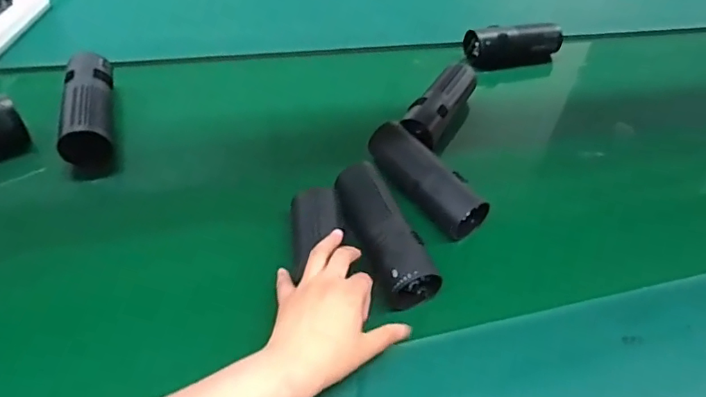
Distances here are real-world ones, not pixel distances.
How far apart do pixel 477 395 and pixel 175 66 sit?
0.638m

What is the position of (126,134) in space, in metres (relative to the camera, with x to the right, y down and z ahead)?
(-0.297, -0.086, 0.702)

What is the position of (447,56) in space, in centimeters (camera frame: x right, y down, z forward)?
(16.5, -24.6, 85.9)

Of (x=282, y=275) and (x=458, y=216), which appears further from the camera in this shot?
(x=458, y=216)

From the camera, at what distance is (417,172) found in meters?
0.587

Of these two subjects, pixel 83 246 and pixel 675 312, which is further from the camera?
pixel 83 246

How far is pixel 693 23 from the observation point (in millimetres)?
1010

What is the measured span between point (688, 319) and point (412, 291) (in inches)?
11.75

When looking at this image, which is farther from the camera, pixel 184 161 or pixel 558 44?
pixel 558 44

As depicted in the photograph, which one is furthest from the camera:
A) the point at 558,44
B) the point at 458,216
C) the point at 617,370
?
the point at 558,44

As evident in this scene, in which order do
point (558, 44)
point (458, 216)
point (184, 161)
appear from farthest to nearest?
point (558, 44), point (184, 161), point (458, 216)

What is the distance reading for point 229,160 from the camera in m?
0.697

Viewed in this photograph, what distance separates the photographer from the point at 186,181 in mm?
660

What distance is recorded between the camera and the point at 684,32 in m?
1.026

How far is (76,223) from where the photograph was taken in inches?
23.00

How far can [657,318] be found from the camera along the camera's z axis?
52.4 centimetres

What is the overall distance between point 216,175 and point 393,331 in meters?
0.333

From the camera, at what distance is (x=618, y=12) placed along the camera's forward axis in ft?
3.638

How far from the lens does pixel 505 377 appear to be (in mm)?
464

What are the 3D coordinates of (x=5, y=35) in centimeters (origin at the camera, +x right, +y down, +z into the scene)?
(-49.4, -23.6, 76.1)

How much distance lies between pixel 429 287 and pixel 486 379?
0.100m

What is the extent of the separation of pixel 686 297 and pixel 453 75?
40.4cm

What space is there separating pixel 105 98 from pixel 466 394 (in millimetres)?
541
